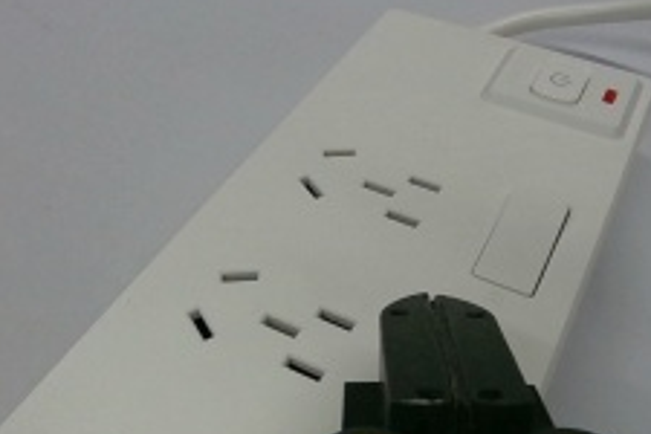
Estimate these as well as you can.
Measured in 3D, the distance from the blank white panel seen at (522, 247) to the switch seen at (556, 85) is 2 inches.
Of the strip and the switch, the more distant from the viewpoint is the switch.
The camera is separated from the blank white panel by 5 inches.
